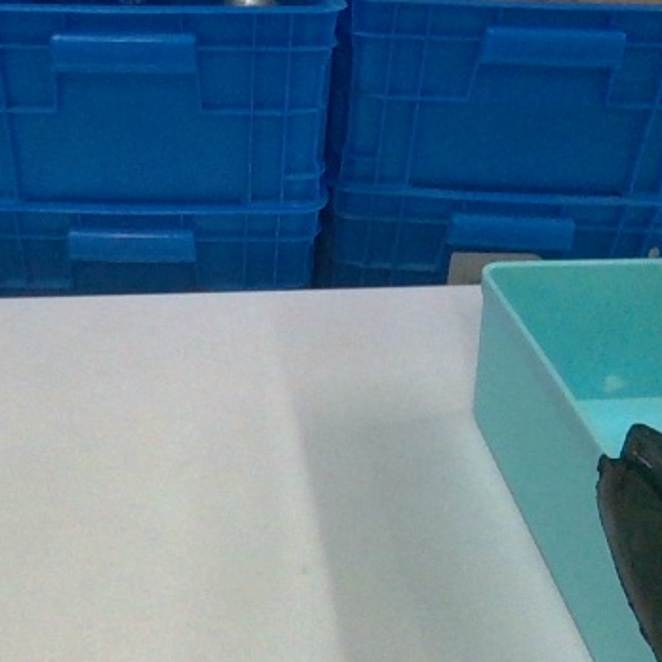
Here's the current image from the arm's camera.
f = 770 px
What advance is still needed to bring the fingertips level with the blue box at pixel (541, 368)? In cm, please. -> 21.3 cm
Estimate how far the blue box at pixel (541, 368) sits to the left or right of the gripper tips. In cm, please. -> 13.7 cm to the right
